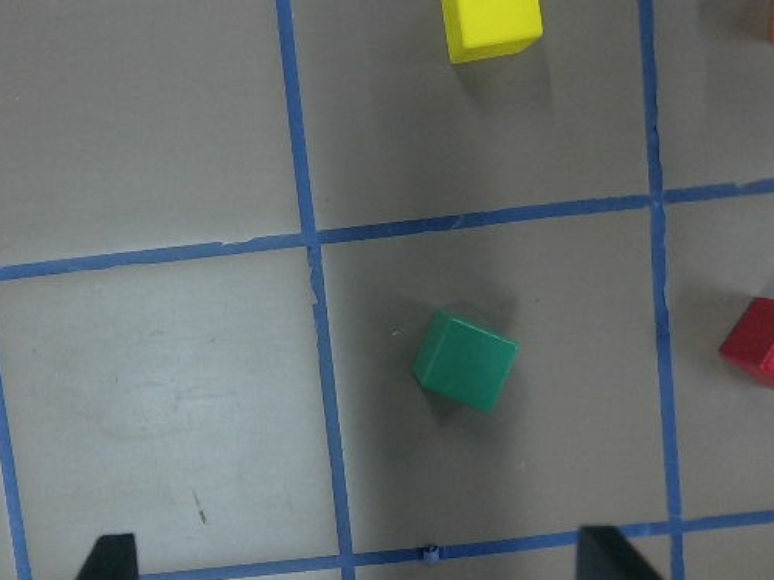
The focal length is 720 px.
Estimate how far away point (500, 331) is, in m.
0.518
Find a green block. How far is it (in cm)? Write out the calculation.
Location: (466, 362)
Edges: (449, 396), (479, 326)
Size in pixels = sqrt((479 - 449)^2 + (396 - 326)^2) = 76 px
Physical size: about 5.0 cm
Distance from the camera = focal length * physical size / size in pixels = 720 * 5.0 / 76 = 47.4 cm
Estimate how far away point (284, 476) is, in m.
0.534
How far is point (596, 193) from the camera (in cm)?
50.7
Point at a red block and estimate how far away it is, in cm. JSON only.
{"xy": [754, 346], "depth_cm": 48.5}
